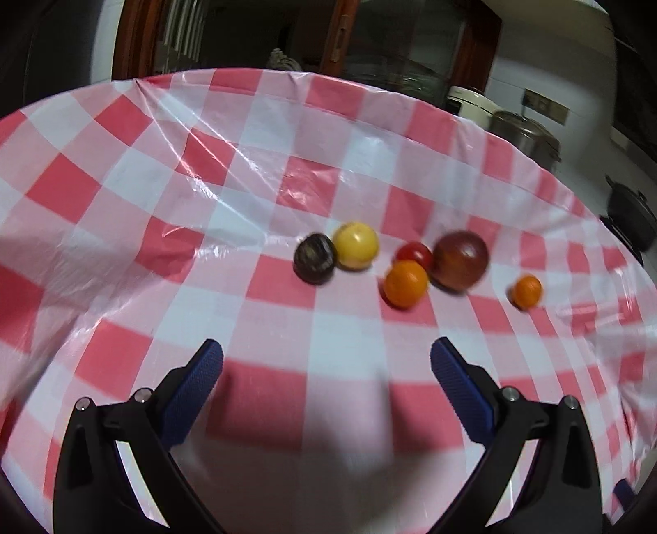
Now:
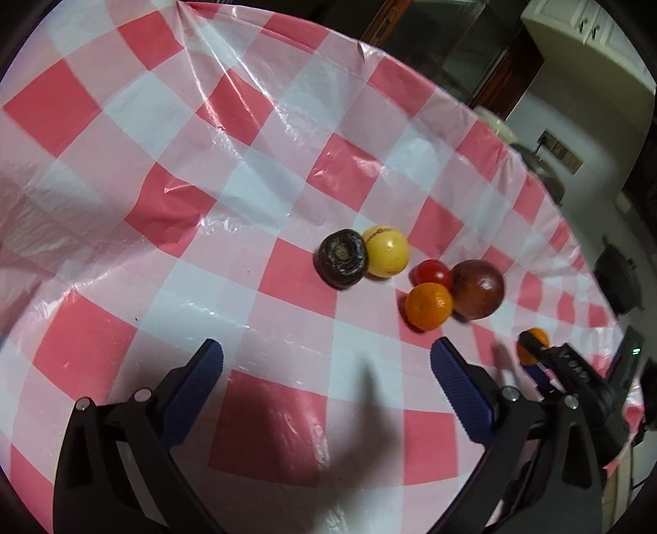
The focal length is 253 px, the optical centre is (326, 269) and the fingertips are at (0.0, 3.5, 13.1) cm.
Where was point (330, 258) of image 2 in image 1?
[303, 260]
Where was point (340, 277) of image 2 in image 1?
[313, 274]
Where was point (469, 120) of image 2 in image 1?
[408, 104]
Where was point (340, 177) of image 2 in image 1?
[304, 191]
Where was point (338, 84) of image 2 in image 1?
[282, 114]
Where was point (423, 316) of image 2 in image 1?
[400, 294]
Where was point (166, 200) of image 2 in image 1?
[165, 242]
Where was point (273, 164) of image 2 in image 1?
[245, 196]
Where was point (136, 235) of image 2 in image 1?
[146, 272]
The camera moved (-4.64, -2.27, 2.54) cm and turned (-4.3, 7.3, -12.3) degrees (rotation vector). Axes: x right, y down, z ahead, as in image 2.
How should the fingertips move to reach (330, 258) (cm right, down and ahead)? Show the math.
Match in image 1: (303, 260)
Lens distortion: small
Without the rotation = (303, 260) rotated by (4.3, -7.3, 12.3) degrees = (275, 232)
Shift in x = 275 - 330 = -55 px
Pixels from centre = 275 - 326 = -51 px
Depth = (focal length · move right - pixels from centre · move ahead) / shift = (253 · (-4.64) - (-51) · 2.54) / (-55) = (-1173.92 - (-129.54)) / (-55) = -1044.38 / (-55) = 19.0 cm
Right of the camera = (x - centre x) · depth / focal length = (330 - 326) · 19.0 / 253 = 0.3 cm
Down from the camera = (y - centre y) · depth / focal length = (258 - 269) · 19.0 / 253 = -0.8 cm
From the fingertips = (right, down, depth) - fingertips = (0.3, -0.8, 19.0) - (0.0, 3.5, 13.1) = (0.3, -4.3, 5.9) cm
If I closed now, would that point be between the fingertips? no
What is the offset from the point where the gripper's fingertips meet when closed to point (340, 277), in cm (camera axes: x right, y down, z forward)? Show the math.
Match in image 1: (313, 274)
Lens distortion: small
Without the rotation = (313, 274) rotated by (4.3, -7.3, 12.3) degrees = (282, 249)
Shift in x = 282 - 340 = -58 px
Pixels from centre = 282 - 326 = -44 px
Depth = (focal length · move right - pixels from centre · move ahead) / shift = (253 · (-4.64) - (-44) · 2.54) / (-58) = (-1173.92 - (-111.76)) / (-58) = -1062.16 / (-58) = 18.3 cm
Right of the camera = (x - centre x) · depth / focal length = (340 - 326) · 18.3 / 253 = 1.0 cm
Down from the camera = (y - centre y) · depth / focal length = (277 - 269) · 18.3 / 253 = 0.6 cm
From the fingertips = (right, down, depth) - fingertips = (1.0, 0.6, 18.3) - (0.0, 3.5, 13.1) = (1.0, -2.9, 5.2) cm
If I closed now, would that point be between the fingertips? no
